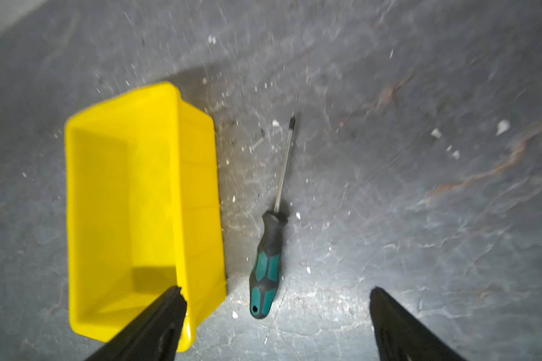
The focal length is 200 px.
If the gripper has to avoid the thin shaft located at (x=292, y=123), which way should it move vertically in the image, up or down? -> down
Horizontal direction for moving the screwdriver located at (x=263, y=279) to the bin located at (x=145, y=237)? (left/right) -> left
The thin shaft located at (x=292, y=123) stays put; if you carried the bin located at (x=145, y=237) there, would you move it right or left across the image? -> right
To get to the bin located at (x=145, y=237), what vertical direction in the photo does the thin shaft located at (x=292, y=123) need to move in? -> down
